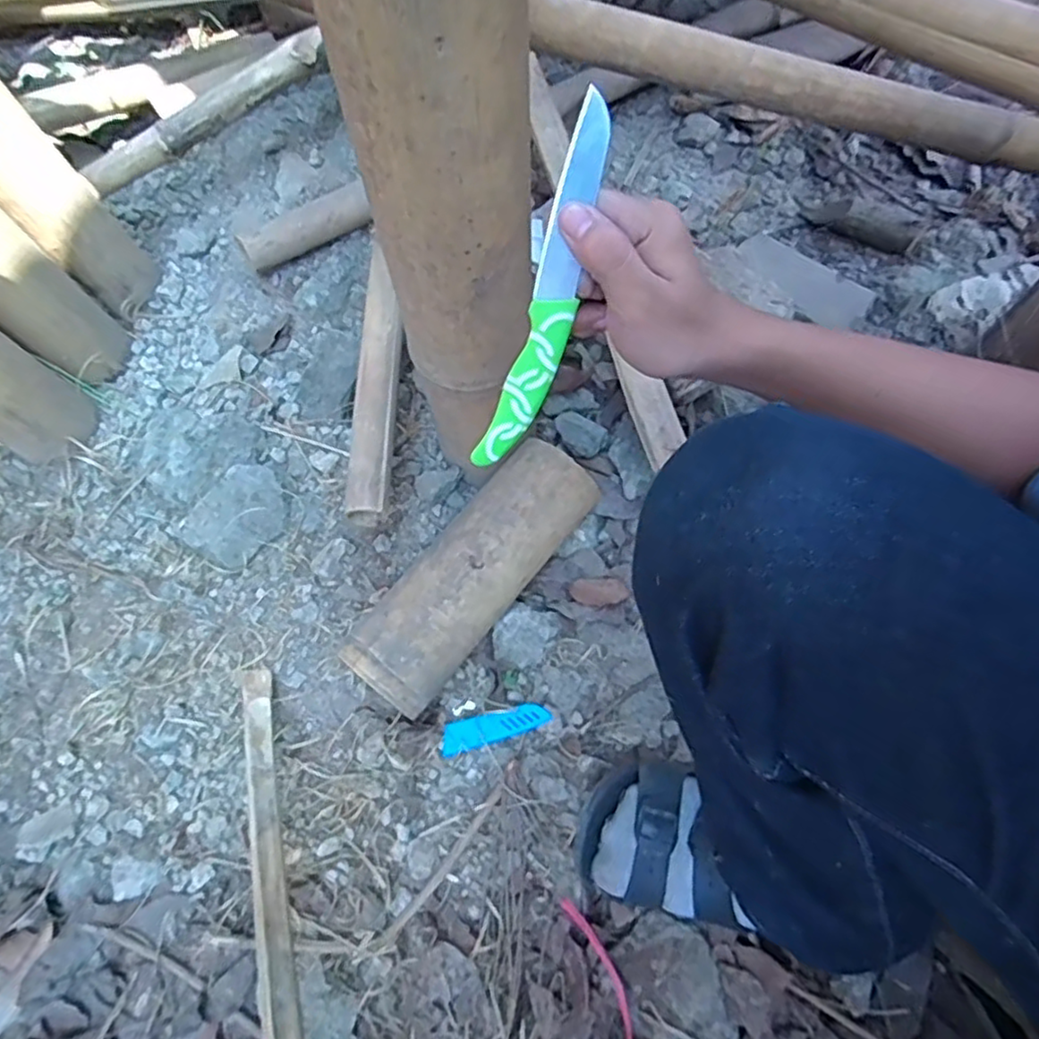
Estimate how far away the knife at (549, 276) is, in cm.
32.8
